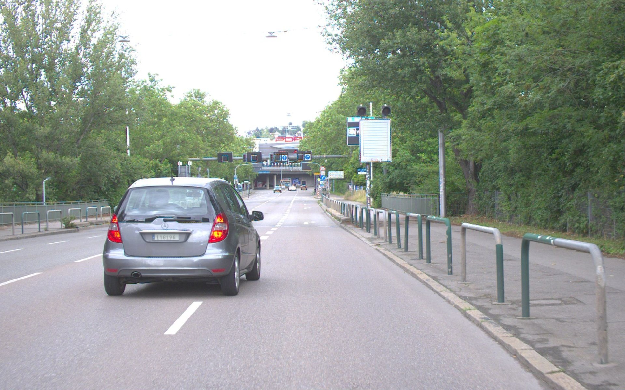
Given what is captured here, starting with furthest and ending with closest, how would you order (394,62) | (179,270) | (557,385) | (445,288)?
(394,62) → (445,288) → (179,270) → (557,385)

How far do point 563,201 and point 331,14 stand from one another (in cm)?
2514

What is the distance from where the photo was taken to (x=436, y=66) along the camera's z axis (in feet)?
149

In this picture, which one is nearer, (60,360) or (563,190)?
(60,360)

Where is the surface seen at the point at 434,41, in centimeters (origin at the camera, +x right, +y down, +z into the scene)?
(487, -586, 4388)

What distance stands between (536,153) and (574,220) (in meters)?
5.74

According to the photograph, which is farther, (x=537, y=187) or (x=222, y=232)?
(x=537, y=187)

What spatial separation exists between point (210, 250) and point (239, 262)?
0.80 metres

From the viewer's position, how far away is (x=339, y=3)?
2122 inches

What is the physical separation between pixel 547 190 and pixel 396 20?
14.9 metres

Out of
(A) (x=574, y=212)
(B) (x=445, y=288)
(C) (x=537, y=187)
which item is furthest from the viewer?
(C) (x=537, y=187)

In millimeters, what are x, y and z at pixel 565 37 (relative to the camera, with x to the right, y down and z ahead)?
(6423, -3846, 28038)

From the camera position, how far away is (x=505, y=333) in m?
10.8

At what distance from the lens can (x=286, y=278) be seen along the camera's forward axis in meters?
17.8

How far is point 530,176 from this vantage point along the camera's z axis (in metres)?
37.6

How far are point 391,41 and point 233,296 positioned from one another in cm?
3111

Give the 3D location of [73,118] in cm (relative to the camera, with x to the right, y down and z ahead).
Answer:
(-1693, -513, 7963)

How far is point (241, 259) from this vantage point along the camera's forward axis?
1426 centimetres

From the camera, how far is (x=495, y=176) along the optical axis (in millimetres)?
47387

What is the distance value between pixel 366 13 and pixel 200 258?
117ft

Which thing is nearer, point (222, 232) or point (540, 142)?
point (222, 232)

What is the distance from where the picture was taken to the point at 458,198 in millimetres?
51795

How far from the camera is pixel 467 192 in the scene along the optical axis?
172ft
